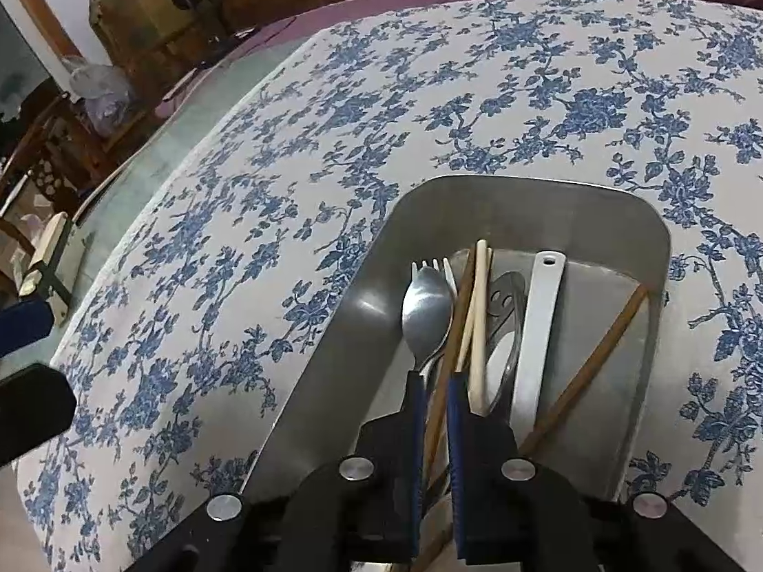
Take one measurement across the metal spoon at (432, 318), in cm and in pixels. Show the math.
Actual size ~ 2.3 cm
Edge pixels: (402, 313), (450, 322)
Apparent size = sqrt((450 - 402)**2 + (322 - 313)**2) = 49 px
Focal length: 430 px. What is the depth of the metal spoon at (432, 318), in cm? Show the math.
Depth = focal length * actual size / apparent size = 430 * 2.3 / 49 = 20.2 cm
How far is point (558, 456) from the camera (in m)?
0.16
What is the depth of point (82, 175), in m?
1.07
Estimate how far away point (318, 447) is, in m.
0.17
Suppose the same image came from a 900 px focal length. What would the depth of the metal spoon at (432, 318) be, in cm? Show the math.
Depth = focal length * actual size / apparent size = 900 * 2.3 / 49 = 42.2 cm
